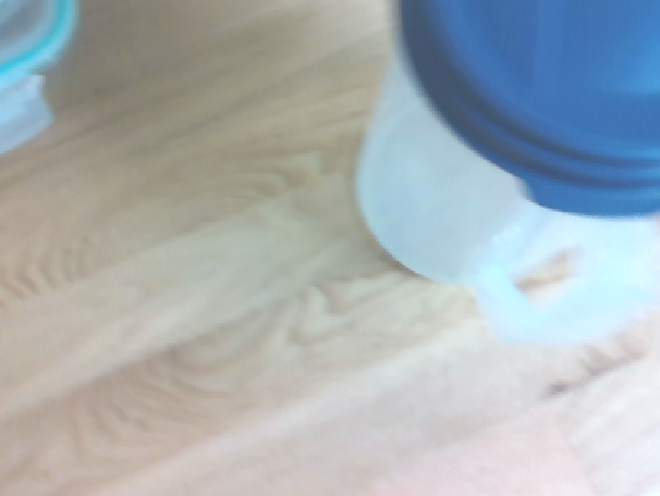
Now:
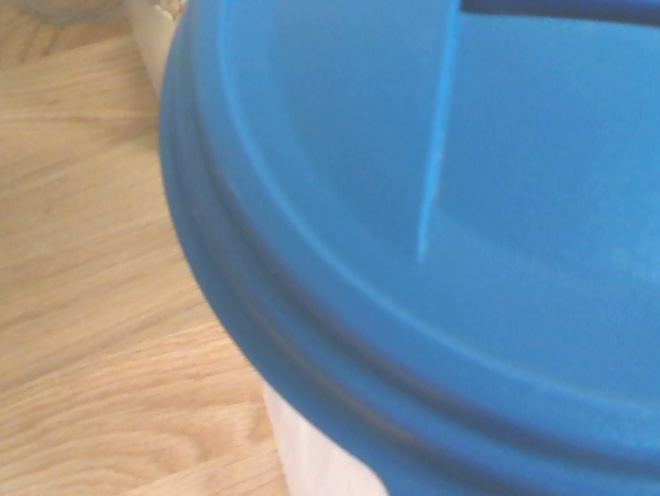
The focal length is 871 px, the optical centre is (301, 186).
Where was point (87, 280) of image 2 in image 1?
[193, 71]
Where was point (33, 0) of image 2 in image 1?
out of view
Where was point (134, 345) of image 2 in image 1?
[234, 116]
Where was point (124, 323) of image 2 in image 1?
[225, 101]
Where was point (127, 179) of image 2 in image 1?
out of view
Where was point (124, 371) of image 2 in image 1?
[230, 134]
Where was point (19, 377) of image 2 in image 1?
[158, 141]
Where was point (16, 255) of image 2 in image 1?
[138, 55]
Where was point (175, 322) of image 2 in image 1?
[260, 99]
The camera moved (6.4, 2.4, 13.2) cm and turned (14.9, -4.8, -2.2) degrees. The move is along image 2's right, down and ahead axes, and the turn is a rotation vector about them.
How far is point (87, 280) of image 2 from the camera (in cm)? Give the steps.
In image 1: (193, 71)
Lens distortion: small
Without the rotation = (193, 71) rotated by (-14.9, 4.8, 2.2) degrees = (267, 296)
Disparity in x = 267 - 87 = 180 px
Pixels from centre = 267 - 301 = -34 px
Depth = (focal length × move right - pixels from centre × move ahead) / disparity = (871 × 6.4 - (-34) × 13.2) / 180 = (5574.4 - (-448.8)) / 180 = 6023.2 / 180 = 33.5 cm
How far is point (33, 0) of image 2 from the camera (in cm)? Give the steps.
In image 1: out of view, so can't triangulate
Depth by eye ≈ 40.4 cm
